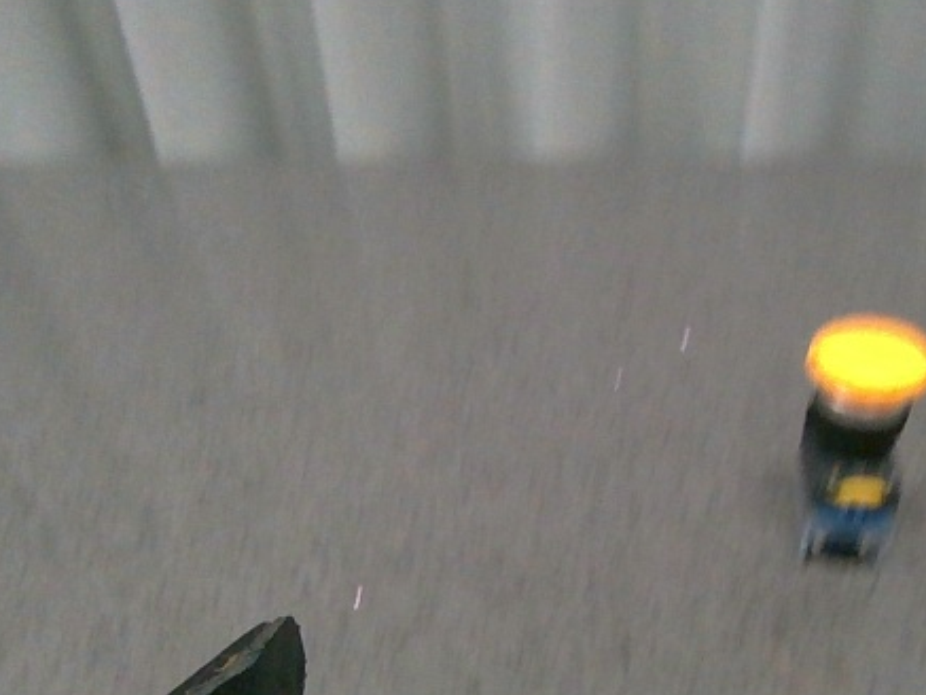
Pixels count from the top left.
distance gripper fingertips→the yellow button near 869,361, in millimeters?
185 mm
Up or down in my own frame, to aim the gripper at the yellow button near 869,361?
down
